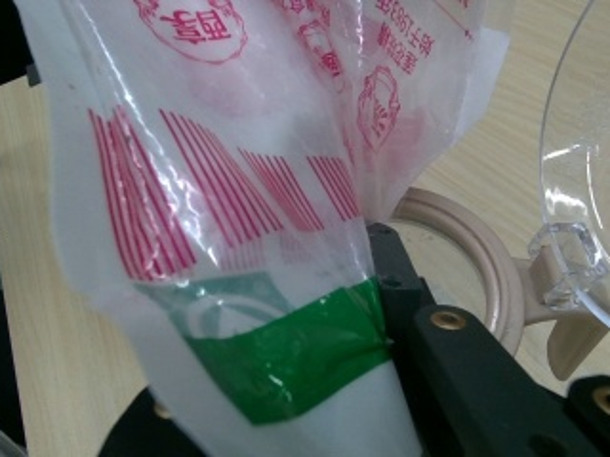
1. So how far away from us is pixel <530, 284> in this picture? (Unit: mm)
About 95 mm
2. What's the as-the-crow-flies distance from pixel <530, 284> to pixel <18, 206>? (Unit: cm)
About 34.8 cm
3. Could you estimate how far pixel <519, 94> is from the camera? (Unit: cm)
About 29.8 cm
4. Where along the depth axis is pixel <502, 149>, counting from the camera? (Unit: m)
About 0.268 m
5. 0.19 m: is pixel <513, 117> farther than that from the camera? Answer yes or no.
Yes
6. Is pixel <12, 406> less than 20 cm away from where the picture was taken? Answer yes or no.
No
